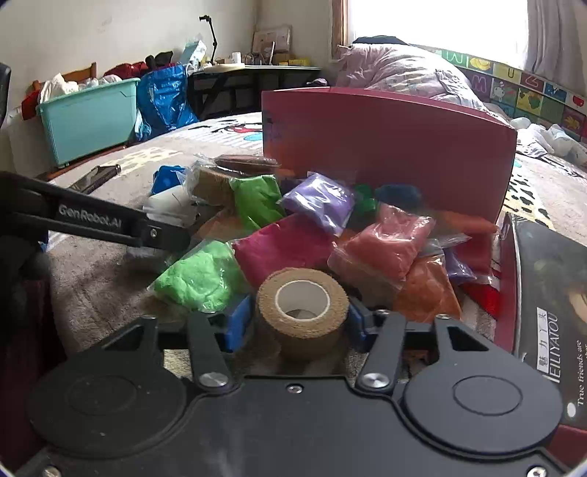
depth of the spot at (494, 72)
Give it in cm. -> Around 104cm.
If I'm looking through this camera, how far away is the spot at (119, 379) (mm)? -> Around 49mm.
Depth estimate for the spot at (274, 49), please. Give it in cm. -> Around 180cm.
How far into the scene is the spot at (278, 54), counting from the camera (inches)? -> Around 70in.
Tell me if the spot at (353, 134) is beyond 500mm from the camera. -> No.
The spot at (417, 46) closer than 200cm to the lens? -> Yes.
